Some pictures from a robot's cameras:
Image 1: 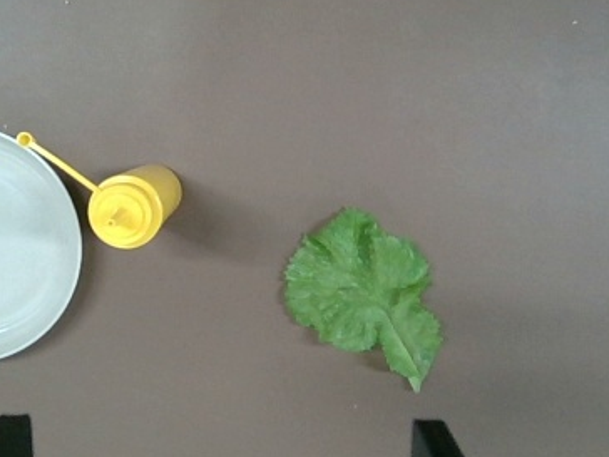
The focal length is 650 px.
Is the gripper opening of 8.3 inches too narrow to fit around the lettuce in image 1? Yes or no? No
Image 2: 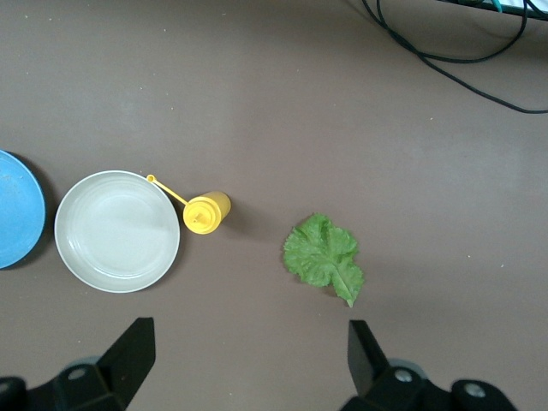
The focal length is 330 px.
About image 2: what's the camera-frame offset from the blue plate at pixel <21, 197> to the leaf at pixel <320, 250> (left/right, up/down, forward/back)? 19.1 inches right, 3.5 inches down and 1.1 inches forward
